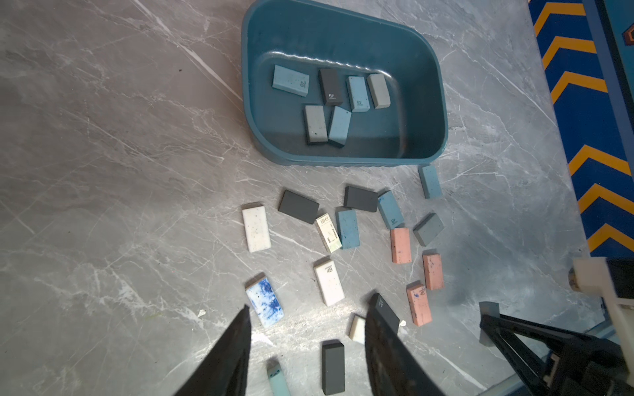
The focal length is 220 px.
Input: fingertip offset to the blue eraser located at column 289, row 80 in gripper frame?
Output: 2.5 cm left, 8.2 cm up, 24.2 cm forward
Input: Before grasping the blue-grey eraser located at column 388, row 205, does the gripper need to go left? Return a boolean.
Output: false
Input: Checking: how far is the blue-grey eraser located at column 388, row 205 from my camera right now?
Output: 30.0 cm
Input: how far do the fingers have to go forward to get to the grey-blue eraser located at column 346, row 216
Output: 17.4 cm
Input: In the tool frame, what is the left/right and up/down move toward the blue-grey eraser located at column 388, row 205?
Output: 10.6 cm right, 6.0 cm down
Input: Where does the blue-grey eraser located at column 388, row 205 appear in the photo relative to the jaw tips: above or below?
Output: above
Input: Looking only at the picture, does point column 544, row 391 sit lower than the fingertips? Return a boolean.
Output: true
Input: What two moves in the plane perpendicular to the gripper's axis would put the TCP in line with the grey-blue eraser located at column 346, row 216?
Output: 4.6 cm right, 6.1 cm down
